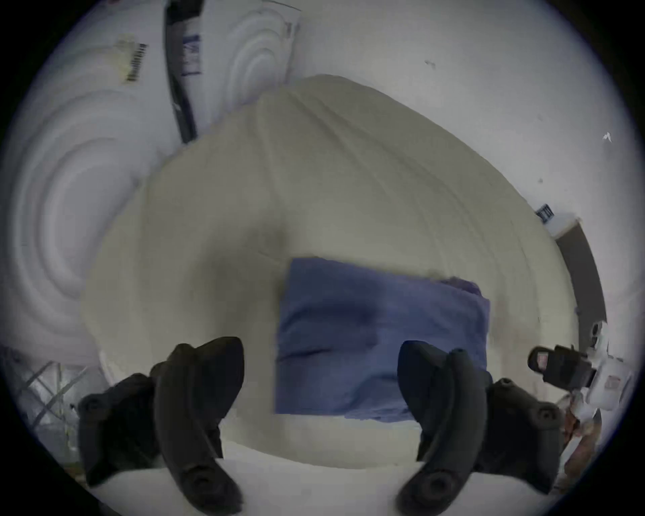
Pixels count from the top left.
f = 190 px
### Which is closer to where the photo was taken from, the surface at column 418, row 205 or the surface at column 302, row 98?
the surface at column 418, row 205

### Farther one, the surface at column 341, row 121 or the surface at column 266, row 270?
the surface at column 341, row 121

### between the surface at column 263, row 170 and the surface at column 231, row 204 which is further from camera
the surface at column 263, row 170

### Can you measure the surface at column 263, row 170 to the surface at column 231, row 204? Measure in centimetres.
approximately 6.9 centimetres

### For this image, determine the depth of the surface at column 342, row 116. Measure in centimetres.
approximately 35.6 centimetres

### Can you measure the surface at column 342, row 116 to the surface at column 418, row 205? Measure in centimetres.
approximately 27.7 centimetres

